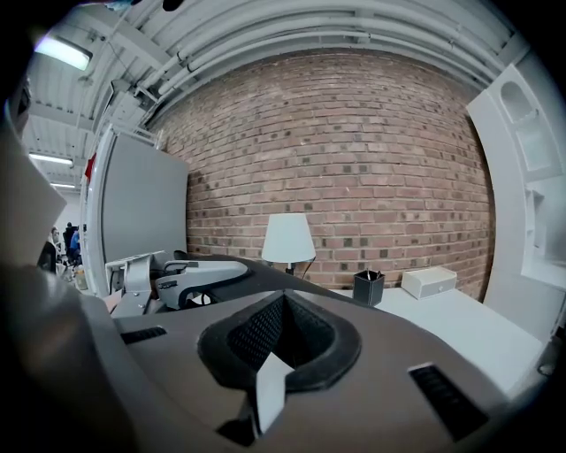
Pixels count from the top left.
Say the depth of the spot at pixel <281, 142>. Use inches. 26.1 inches
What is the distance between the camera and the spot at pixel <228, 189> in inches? 29.5 inches
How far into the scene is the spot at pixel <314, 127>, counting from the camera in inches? 24.3 inches
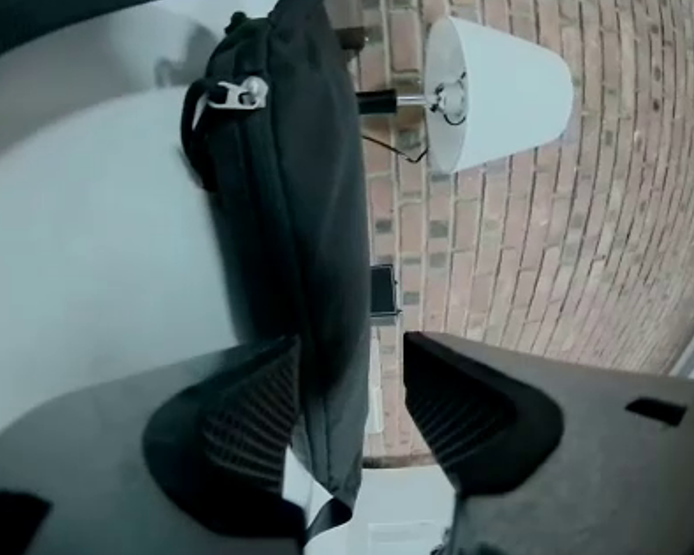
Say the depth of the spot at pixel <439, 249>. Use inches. 22.1 inches
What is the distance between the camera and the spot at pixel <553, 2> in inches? 9.7 inches
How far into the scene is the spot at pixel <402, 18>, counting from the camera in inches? 12.1 inches
